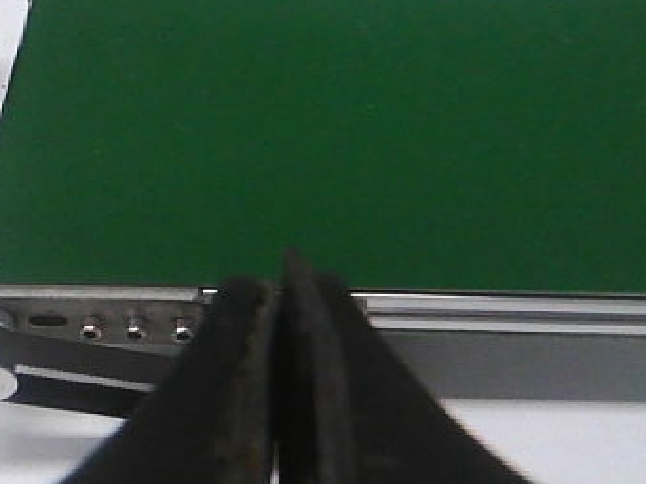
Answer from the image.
> Hey, which is nearer the camera, the spot at (322, 255) or the spot at (156, 462)?
1) the spot at (322, 255)
2) the spot at (156, 462)
2) the spot at (156, 462)
> Estimate depth: the spot at (375, 54).
1) 139 mm
2) 360 mm
3) 224 mm
4) 87 mm
2) 360 mm
> How far is the spot at (386, 310) from the spot at (14, 183)?
1) 210 mm
2) 132 mm
2) 132 mm
> Estimate depth: the spot at (107, 473).
1) 72 mm
2) 35 mm
3) 306 mm
4) 148 mm
1) 72 mm
> I'm checking: the spot at (386, 310) further than 640 mm from the camera?
1) Yes
2) No
2) No
> is the spot at (14, 183) closer than 400 mm to the camera
1) No
2) Yes
2) Yes
